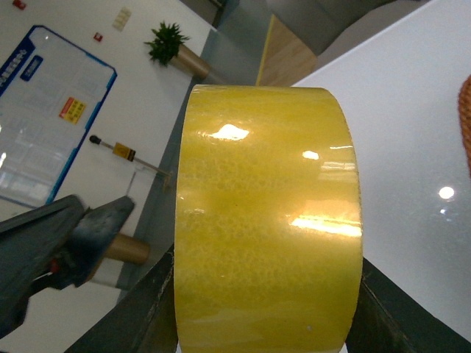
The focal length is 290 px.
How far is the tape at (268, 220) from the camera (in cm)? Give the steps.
True span: about 4.6 cm
Edge pixels: (175, 219), (360, 219)
Span in pixels = 360 - 175 = 185 px
Distance = focal length * true span / span in pixels = 290 * 4.6 / 185 = 7.2 cm
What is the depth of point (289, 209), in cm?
7.3
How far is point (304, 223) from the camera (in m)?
0.072
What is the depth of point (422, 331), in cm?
6.1
